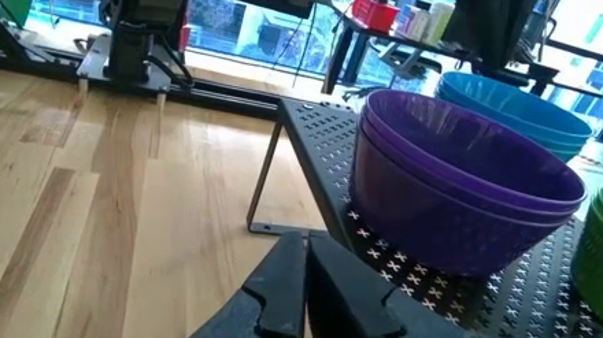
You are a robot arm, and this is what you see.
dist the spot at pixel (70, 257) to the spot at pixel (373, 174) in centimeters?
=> About 25.2 centimetres.
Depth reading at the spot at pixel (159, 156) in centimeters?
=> It's about 50.7 centimetres away.
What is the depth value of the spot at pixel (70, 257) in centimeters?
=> That's 33.5 centimetres.
